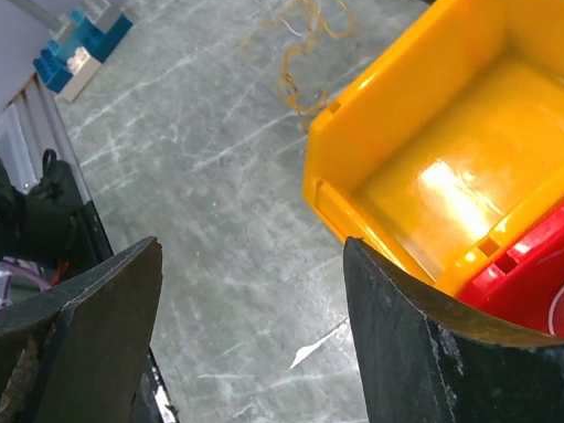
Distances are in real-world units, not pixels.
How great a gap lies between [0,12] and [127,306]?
0.596 m

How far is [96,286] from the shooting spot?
98 mm

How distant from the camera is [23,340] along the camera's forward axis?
0.217 feet

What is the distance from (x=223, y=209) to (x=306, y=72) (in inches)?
5.40

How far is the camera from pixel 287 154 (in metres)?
0.354

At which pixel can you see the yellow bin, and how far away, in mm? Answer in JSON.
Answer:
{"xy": [392, 75], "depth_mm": 247}

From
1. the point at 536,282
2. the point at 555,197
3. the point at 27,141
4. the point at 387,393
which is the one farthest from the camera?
the point at 27,141

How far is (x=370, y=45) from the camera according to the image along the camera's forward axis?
1.130 feet

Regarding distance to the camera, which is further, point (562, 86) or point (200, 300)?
point (200, 300)

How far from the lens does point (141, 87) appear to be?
477 millimetres

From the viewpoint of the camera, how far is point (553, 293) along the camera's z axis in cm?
23.8

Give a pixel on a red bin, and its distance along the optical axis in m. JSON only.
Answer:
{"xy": [557, 263], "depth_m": 0.213}

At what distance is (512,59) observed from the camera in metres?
0.284

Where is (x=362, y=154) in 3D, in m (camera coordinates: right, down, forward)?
(0.053, -0.038, 0.287)

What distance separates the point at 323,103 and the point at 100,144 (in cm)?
27.6

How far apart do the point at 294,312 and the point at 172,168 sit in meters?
0.191

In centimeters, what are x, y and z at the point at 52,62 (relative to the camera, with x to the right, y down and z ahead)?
(-28.5, -18.5, 51.8)

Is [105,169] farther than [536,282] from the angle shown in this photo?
Yes

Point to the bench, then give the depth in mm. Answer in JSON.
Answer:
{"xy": [215, 152], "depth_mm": 393}

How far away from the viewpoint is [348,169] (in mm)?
291
